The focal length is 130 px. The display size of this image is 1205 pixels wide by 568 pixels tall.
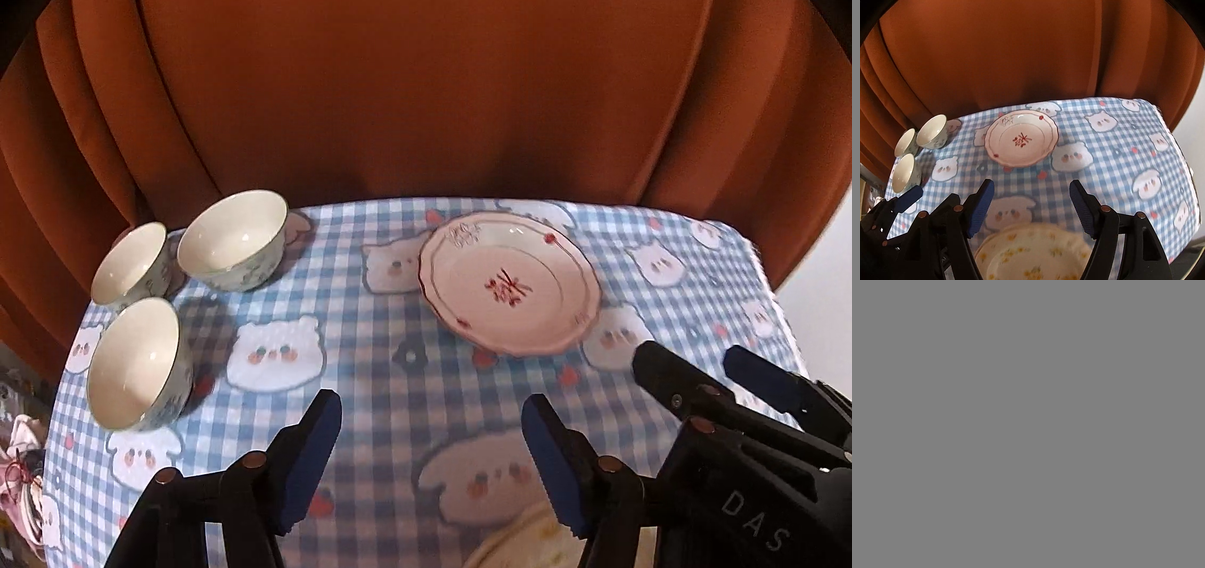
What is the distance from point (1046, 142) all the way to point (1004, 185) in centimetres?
13.3

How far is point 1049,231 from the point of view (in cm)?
17.2

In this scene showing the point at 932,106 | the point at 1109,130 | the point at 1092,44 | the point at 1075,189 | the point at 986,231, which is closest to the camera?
the point at 1075,189

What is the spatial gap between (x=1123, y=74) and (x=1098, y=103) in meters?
0.15

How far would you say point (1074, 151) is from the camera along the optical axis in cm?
30.5

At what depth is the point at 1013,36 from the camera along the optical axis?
23.7cm

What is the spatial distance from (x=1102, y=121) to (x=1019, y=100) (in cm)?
27.2

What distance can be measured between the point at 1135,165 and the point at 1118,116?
0.18m

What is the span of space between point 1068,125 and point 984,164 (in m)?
0.24

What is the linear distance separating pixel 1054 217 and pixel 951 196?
0.610 feet

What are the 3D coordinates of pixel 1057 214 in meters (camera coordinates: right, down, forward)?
(0.049, 0.126, 0.227)

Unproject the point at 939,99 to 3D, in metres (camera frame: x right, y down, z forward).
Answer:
(-0.314, -0.166, 0.351)

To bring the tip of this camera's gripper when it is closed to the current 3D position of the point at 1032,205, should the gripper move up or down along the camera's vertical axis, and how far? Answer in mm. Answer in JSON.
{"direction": "down", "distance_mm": 77}

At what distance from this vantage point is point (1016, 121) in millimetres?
359

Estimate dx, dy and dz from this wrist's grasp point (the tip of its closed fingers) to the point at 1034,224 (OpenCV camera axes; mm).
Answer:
(4, 88, 60)

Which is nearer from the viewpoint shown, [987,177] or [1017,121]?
[987,177]

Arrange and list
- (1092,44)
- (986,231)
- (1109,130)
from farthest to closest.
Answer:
(1109,130) > (1092,44) > (986,231)

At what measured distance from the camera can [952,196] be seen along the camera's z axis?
112mm

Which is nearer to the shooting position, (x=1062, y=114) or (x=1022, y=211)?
(x=1022, y=211)

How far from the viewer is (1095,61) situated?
286mm

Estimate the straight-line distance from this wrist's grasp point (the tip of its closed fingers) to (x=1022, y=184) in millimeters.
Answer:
146

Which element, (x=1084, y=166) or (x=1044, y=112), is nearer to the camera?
(x=1084, y=166)

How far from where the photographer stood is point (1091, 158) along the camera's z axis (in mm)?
287

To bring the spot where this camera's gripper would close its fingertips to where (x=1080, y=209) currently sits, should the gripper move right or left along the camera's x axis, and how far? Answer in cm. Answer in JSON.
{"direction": "right", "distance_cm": 3.6}

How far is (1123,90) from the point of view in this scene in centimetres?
38.1

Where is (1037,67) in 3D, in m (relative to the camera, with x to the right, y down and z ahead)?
(0.017, -0.224, 0.322)

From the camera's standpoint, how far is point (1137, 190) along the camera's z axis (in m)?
0.22
